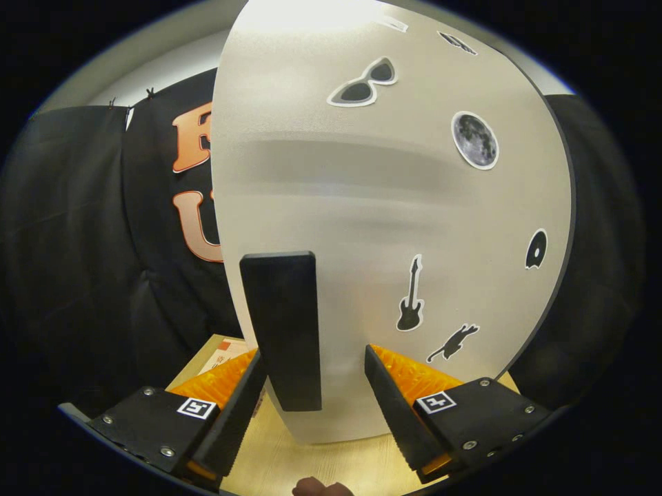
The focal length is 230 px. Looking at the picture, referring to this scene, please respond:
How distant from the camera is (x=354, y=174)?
0.385ft

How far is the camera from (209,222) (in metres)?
0.601

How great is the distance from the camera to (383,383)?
0.334 feet

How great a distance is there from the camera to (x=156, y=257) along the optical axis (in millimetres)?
648

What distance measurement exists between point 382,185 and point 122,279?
3.049ft

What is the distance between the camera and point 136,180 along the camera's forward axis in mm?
572

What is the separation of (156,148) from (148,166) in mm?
81

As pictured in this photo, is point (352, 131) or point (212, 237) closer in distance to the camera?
point (352, 131)

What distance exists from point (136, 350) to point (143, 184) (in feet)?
2.471

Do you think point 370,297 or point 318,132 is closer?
point 318,132

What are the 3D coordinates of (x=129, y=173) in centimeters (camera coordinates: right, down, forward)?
(-76.0, -35.0, 56.1)

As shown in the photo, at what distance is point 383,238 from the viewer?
0.129 m

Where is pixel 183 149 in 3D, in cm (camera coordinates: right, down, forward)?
(-45.9, -37.0, 54.2)

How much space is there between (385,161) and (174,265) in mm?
802

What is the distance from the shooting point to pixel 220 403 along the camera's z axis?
68 millimetres

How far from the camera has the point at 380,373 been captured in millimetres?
109

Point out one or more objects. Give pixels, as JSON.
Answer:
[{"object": "black rectangular bar handle", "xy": [283, 331]}, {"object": "black leaping cat", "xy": [453, 343]}, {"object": "small dark oval sticker", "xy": [536, 249]}, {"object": "round grey moon", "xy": [475, 139]}, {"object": "light wooden counter", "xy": [304, 458]}, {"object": "black electric guitar", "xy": [410, 302]}]

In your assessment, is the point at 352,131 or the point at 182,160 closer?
the point at 352,131
